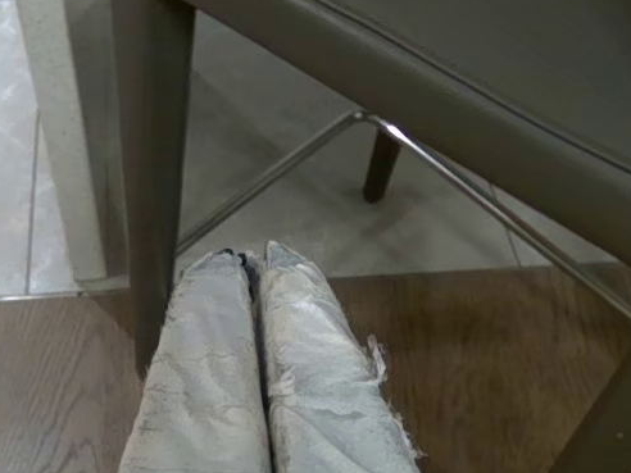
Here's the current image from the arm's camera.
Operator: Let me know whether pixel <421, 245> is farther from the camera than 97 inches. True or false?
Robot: False.
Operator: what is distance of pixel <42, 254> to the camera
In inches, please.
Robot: 39.2 inches.
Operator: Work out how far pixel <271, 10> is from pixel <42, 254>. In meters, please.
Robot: 0.653 meters.
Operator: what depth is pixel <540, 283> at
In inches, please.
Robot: 41.5 inches.
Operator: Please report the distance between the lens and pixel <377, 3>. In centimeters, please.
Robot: 42.3 centimeters.
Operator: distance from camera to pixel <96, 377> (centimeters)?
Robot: 89.5 centimeters.
